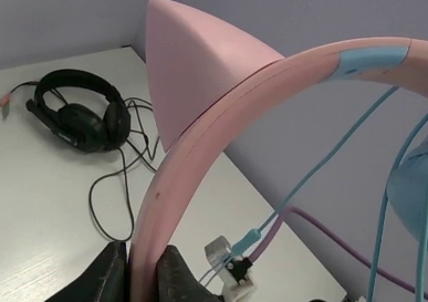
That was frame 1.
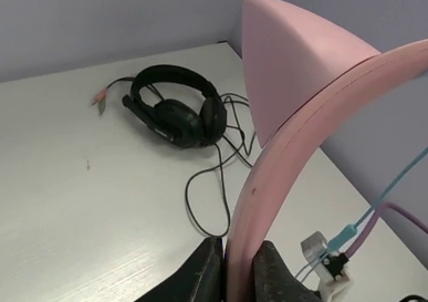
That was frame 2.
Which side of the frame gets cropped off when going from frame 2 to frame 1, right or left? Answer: Left
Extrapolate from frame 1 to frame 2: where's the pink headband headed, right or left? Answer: Right
